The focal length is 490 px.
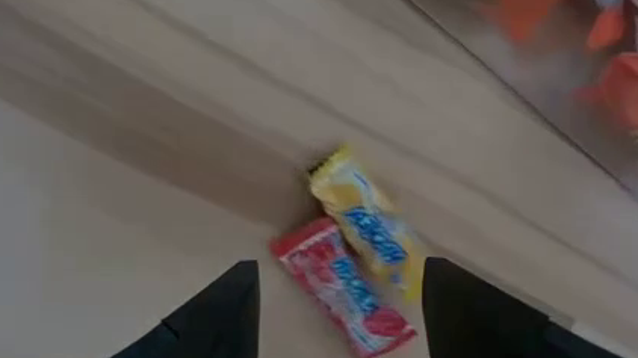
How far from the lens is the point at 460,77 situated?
19.9cm

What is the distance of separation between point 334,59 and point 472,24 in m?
0.054

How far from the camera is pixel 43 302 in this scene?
160 mm

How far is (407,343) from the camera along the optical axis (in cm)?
20.2

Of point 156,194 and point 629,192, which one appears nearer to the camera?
point 156,194

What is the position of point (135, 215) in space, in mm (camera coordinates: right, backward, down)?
(-64, -167, 13)

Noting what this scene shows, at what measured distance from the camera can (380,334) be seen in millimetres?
186

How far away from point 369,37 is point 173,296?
0.393ft

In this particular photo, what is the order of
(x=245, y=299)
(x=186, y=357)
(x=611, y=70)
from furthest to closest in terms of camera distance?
(x=611, y=70) → (x=245, y=299) → (x=186, y=357)

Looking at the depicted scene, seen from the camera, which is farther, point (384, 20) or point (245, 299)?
point (384, 20)

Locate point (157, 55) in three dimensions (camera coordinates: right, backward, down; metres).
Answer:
(-0.055, -0.166, -0.042)

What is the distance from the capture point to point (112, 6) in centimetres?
16.0

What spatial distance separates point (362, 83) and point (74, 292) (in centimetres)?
12.7

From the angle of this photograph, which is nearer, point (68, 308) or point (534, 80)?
point (68, 308)

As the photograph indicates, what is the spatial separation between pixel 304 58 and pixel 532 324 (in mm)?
131

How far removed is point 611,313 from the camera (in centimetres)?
23.0

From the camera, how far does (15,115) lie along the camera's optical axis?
0.154 m

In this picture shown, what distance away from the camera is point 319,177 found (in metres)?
0.178

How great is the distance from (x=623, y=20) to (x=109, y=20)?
0.180 metres

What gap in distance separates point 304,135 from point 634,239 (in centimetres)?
16.1

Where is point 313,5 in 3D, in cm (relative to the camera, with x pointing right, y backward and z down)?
(-0.2, -18.0, -6.3)

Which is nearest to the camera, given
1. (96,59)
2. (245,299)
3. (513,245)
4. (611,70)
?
(245,299)

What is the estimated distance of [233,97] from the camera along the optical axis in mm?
174
